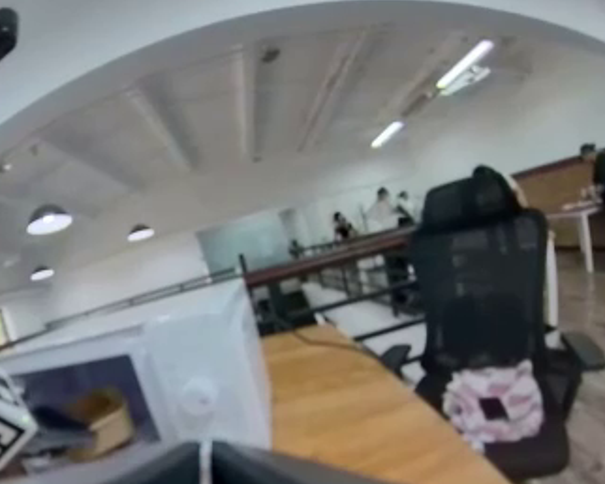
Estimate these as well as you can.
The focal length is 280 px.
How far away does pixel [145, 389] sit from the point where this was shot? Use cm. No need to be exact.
That's 26 centimetres.
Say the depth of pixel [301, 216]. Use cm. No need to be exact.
Looks like 570 centimetres.
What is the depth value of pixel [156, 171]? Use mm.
Pixel [156, 171] sits about 5158 millimetres away.
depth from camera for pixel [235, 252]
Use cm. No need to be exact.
The camera is 534 centimetres from pixel [235, 252].
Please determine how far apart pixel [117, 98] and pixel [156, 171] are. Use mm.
I get 2202 millimetres.
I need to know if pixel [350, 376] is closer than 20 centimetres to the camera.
No.
